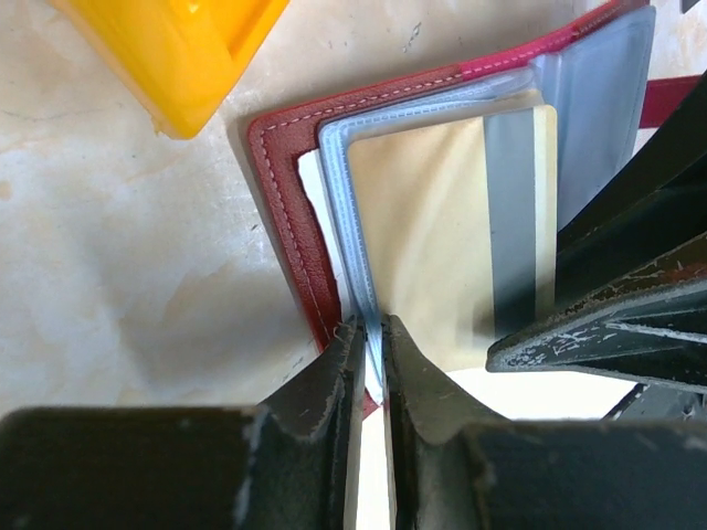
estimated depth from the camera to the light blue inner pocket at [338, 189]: 13 cm
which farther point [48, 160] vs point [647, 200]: point [647, 200]
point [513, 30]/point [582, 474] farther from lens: point [513, 30]
